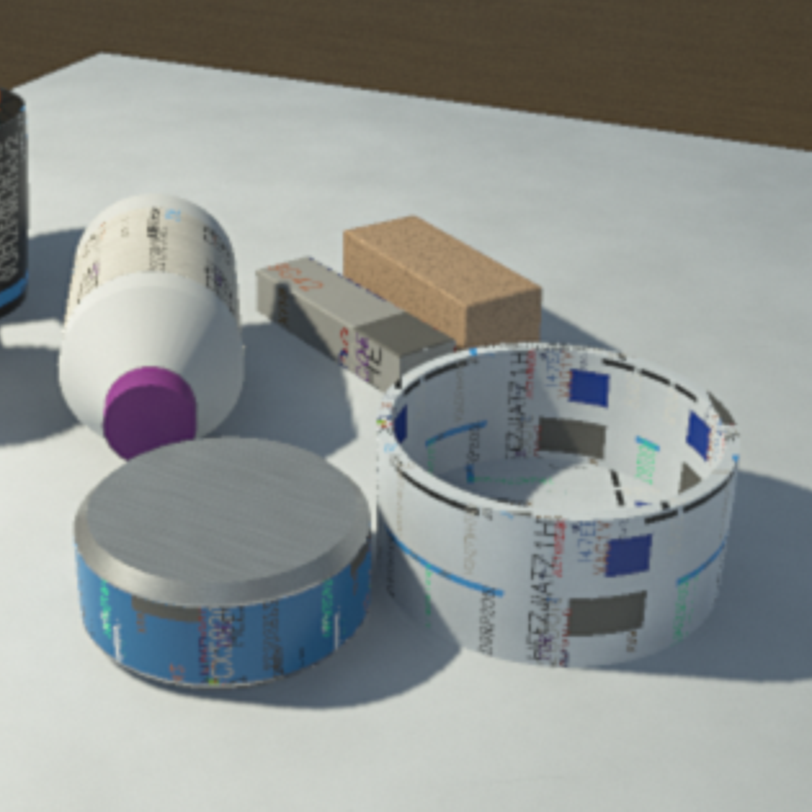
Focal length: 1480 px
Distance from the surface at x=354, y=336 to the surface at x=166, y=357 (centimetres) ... 10.4 cm
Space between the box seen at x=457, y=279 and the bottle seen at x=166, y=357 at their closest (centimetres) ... 5.6 cm
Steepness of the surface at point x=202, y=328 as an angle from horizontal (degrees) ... 54°
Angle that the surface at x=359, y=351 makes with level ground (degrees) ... 89°
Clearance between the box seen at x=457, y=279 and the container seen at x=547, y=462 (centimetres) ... 6.7 cm
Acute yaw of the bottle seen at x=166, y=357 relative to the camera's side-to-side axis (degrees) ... 82°
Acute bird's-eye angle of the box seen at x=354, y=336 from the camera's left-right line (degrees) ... 53°
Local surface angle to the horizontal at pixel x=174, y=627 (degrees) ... 90°
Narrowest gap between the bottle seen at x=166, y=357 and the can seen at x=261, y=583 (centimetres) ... 1.2 cm
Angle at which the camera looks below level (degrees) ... 28°
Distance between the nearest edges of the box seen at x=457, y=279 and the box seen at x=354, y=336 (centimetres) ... 0.4 cm
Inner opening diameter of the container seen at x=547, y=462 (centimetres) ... 9.8 cm
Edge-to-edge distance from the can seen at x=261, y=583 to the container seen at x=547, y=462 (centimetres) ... 0.5 cm
